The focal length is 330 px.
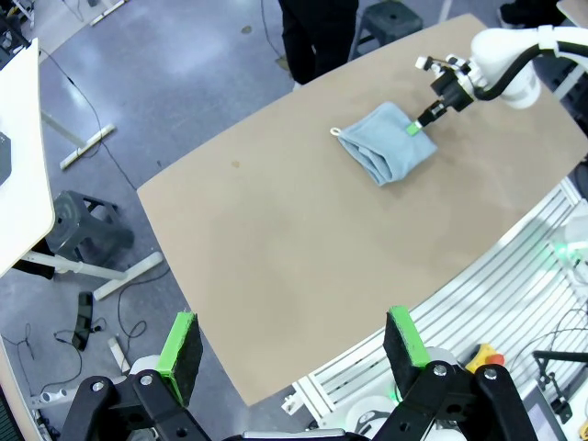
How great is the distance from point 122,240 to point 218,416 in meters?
1.05

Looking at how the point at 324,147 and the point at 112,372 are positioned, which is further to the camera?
the point at 112,372

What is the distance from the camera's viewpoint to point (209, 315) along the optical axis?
704 mm

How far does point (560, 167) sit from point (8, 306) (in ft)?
10.06

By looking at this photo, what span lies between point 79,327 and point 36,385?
698mm

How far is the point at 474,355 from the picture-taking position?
739mm

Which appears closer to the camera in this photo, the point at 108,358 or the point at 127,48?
the point at 108,358

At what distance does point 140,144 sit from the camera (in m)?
1.89

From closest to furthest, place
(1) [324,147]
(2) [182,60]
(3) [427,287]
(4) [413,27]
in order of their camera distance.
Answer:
(3) [427,287], (1) [324,147], (4) [413,27], (2) [182,60]

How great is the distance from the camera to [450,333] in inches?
29.92

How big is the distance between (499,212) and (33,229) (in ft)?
4.29

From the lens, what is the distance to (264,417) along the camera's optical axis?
56.73 inches

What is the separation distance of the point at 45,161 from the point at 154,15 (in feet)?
6.67

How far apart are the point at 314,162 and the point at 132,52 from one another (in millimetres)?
2205

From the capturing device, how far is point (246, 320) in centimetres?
69.3

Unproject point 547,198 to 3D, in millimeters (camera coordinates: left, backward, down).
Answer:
(-780, -810, -85)

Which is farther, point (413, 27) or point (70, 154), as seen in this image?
point (70, 154)

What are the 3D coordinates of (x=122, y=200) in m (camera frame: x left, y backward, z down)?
(1.009, -1.807, -0.154)

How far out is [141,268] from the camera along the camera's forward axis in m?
1.65

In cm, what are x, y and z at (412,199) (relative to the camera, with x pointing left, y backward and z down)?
(-27.2, -71.9, -6.0)

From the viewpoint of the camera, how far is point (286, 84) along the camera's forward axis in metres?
1.87

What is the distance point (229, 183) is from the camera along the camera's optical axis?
778mm

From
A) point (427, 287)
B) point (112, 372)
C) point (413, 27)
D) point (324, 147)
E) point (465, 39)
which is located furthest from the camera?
point (112, 372)
